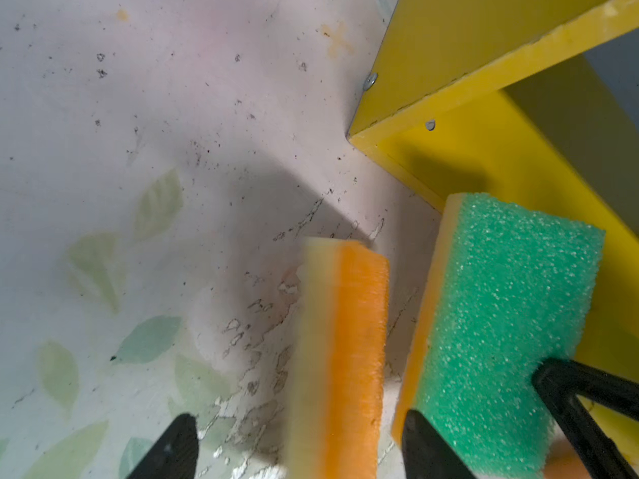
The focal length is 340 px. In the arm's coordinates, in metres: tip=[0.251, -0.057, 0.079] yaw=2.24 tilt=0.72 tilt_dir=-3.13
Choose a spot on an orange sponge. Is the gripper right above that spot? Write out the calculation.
Orange sponge: pixel (342, 372)
Spot straight below the gripper: (216, 359)
Gap right in the image ≈ 0.041 m
Gap up in the image ≈ 0.000 m
Image right, in the arm's axes = (cos(yaw), sin(yaw)) = (cos(2.24), sin(2.24)) = (-0.620, 0.784)
Image up, in the arm's axes = (-sin(yaw), cos(yaw)) = (-0.784, -0.620)
Move = gap right × image right + gap up × image up = 0.041 × (-0.620, 0.784) + 0.000 × (-0.784, -0.620) = (-0.025, 0.032) m
Target = tip + move = (0.251, -0.057) + (-0.025, 0.032) = (0.226, -0.025) m
Length of the move = √((-0.025)² + 0.032²) = 0.041 m
Lined up (within 0.02 m)? 0.041 ≥ 0.02, so no
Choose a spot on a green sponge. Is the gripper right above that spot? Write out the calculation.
Green sponge: pixel (507, 318)
Spot straight below the gripper: (216, 359)
Gap right in the image ≈ 0.094 m
Gap up in the image ≈ 0.021 m
Image right, in the arm's axes = (cos(yaw), sin(yaw)) = (cos(2.24), sin(2.24)) = (-0.620, 0.784)
Image up, in the arm's axes = (-sin(yaw), cos(yaw)) = (-0.784, -0.620)
Move = gap right × image right + gap up × image up = 0.094 × (-0.620, 0.784) + 0.021 × (-0.784, -0.620) = (-0.075, 0.061) m
Target = tip + move = (0.251, -0.057) + (-0.075, 0.061) = (0.176, 0.004) m
Length of the move = √((-0.075)² + 0.061²) = 0.097 m
Lined up (within 0.02 m)? 0.097 ≥ 0.02, so no
